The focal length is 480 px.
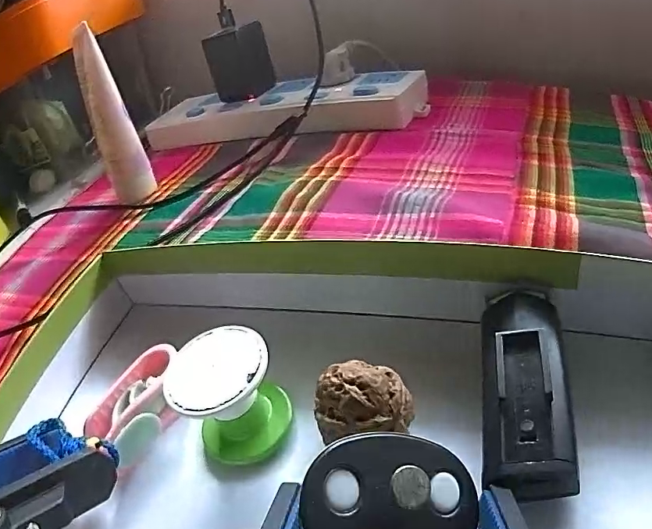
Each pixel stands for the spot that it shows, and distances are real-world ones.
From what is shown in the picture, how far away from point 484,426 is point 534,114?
0.932 ft

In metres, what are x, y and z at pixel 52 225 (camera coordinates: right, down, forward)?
(-0.241, -0.047, 0.378)

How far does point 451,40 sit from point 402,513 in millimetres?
450

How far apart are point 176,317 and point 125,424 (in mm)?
68

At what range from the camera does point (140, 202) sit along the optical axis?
34.7 centimetres

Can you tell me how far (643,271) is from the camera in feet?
0.438

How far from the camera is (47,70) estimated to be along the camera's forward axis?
1.370 feet

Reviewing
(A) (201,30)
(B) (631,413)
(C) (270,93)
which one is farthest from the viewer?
(A) (201,30)

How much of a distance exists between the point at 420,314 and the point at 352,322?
0.026 metres

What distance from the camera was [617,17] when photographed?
0.347m

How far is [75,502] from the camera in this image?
4.70 inches

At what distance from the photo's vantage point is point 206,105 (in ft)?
1.419

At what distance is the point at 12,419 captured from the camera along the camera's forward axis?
0.528 feet

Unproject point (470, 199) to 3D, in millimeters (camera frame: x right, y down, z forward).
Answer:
(72, -35, 238)

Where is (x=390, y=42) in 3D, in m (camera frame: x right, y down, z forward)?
(0.058, -0.233, 0.458)

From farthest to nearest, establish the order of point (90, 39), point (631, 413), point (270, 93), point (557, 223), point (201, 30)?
point (201, 30) > point (270, 93) > point (90, 39) > point (557, 223) > point (631, 413)

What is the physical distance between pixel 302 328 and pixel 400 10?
1.270 feet

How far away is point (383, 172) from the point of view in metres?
0.282

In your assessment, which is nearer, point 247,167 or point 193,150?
point 247,167

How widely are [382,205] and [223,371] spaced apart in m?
0.142

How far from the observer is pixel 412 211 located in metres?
0.236

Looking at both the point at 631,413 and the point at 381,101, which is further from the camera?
the point at 381,101

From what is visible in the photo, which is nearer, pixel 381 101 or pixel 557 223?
pixel 557 223
